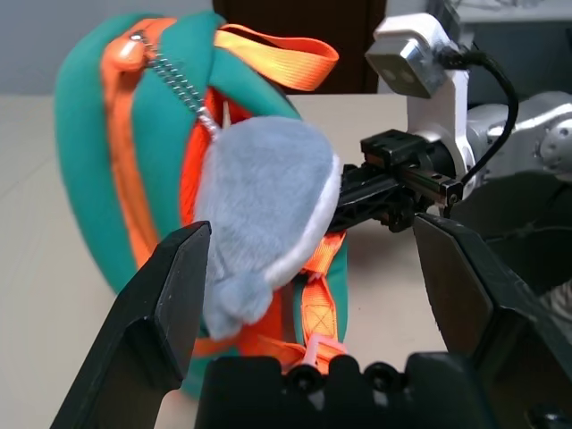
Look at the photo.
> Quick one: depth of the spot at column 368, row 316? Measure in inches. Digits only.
13.0
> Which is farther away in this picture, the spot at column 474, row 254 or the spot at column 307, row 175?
spot at column 307, row 175
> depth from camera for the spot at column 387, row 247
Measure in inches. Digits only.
15.6
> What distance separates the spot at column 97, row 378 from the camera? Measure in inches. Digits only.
2.5
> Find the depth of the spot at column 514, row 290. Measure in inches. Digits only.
3.1
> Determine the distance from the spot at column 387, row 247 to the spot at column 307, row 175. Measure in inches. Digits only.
10.4
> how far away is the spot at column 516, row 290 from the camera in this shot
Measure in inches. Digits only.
3.1
